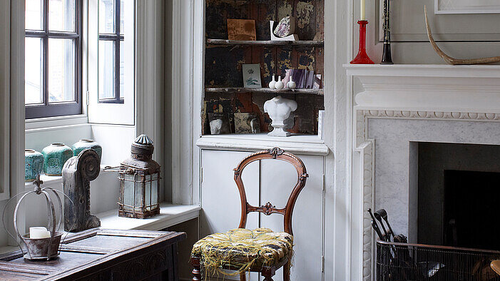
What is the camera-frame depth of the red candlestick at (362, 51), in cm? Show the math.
Opposite edges: (361, 19), (362, 64)
True size parallel to the image plane ≈ 25.0 cm
Size in the image = √((362 - 361)² + (64 - 19)²) = 45 px
Focal length ≈ 700 px
Distance from the camera = focal length · true size / size in the image = 700 · 25.0 / 45 = 388.9 cm
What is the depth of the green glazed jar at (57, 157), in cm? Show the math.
Opposite edges: (57, 142), (57, 175)
True size parallel to the image plane ≈ 18.4 cm
Size in the image = 175 - 142 = 33 px
Distance from the camera = focal length · true size / size in the image = 700 · 18.4 / 33 = 390.3 cm
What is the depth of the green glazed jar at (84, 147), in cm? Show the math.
Opposite edges: (71, 146), (101, 155)
True size parallel to the image plane ≈ 19.0 cm
Size in the image = √((101 - 71)² + (155 - 146)²) = 31 px
Distance from the camera = focal length · true size / size in the image = 700 · 19.0 / 31 = 429.0 cm
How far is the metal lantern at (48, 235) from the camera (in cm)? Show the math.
Opposite edges: (38, 175), (35, 260)
True size parallel to the image plane ≈ 35.1 cm
Size in the image = √((38 - 35)² + (260 - 175)²) = 85 px
Distance from the camera = focal length · true size / size in the image = 700 · 35.1 / 85 = 289.1 cm
